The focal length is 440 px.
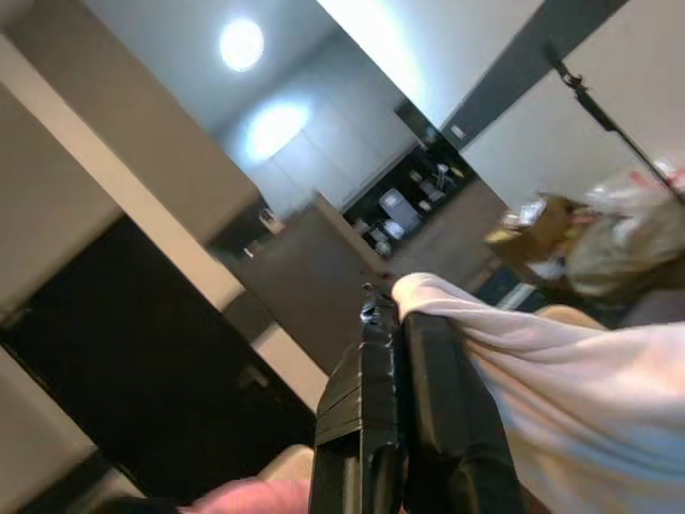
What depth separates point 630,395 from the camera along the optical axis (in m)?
0.081

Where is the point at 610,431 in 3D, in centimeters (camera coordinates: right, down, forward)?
(5.0, 3.3, 8.3)

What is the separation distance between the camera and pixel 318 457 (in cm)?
7.4

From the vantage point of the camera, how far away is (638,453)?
86 mm

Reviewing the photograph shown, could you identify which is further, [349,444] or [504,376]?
[504,376]

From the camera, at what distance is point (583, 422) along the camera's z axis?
8.3 cm

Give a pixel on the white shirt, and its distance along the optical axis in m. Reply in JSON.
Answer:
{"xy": [557, 375], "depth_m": 0.085}

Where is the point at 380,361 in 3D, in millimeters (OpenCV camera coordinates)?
(6, 18, 75)

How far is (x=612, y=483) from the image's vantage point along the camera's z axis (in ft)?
0.306

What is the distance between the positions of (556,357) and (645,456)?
0.093 ft

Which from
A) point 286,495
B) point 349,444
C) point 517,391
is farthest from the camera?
point 286,495

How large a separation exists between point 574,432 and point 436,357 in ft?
0.120

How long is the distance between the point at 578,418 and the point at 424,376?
0.036m

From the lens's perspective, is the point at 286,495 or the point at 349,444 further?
the point at 286,495

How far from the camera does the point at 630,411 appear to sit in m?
0.081

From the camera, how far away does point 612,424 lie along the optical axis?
0.082 meters

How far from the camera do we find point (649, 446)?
85 mm

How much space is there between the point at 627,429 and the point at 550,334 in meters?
0.021
